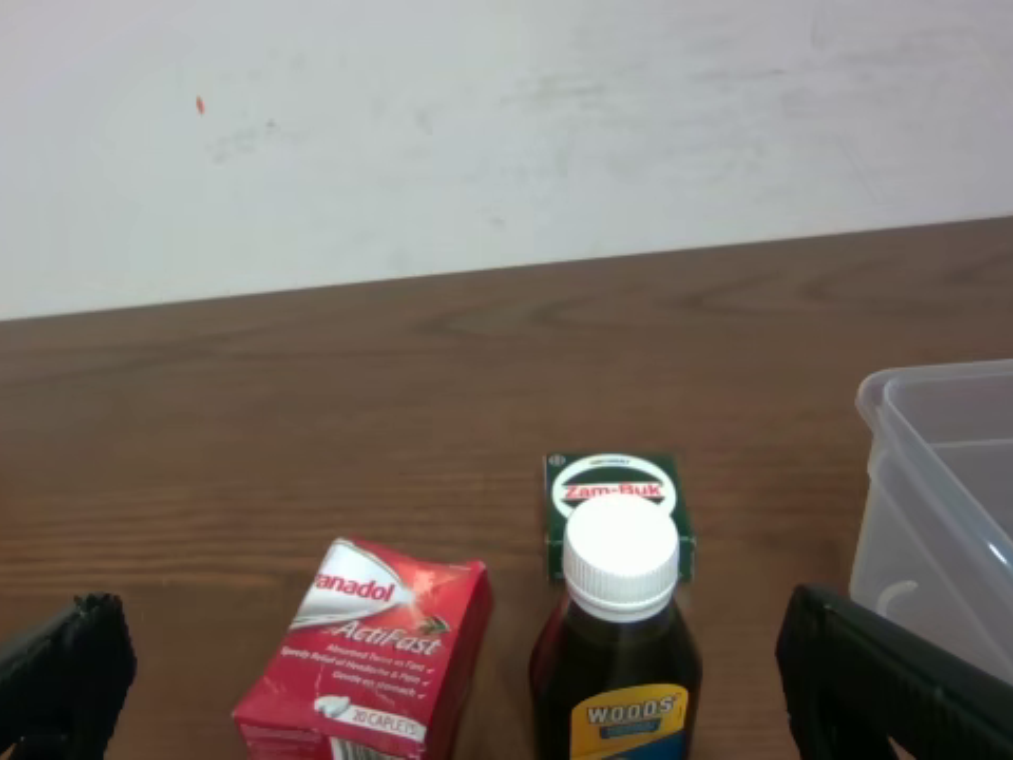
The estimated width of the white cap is 2.9 centimetres.
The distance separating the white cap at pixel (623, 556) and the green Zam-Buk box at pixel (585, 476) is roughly 15.4 centimetres.
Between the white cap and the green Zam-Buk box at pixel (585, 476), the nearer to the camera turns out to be the white cap.
